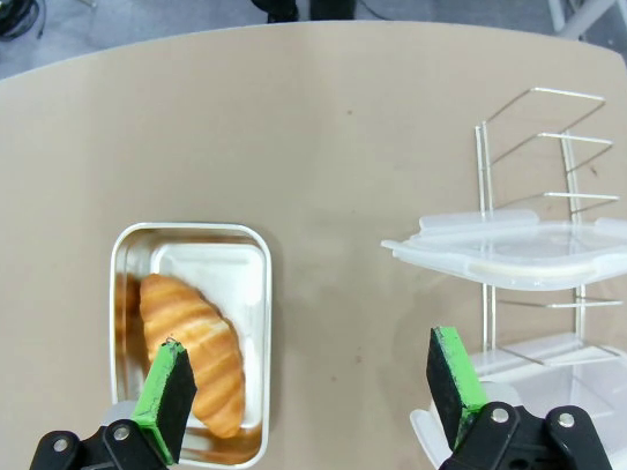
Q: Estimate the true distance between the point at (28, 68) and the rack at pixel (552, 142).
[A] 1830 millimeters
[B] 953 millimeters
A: [A]
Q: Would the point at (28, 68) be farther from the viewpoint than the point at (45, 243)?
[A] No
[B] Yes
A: [B]
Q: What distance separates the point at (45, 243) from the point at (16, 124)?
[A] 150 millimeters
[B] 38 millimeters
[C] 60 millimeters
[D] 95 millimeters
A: [A]
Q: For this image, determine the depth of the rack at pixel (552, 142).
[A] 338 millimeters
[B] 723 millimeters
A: [A]
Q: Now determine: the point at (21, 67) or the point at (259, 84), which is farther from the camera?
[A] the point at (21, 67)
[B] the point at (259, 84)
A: [A]
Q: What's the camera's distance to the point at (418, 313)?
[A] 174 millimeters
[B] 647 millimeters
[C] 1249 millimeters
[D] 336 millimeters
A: [D]
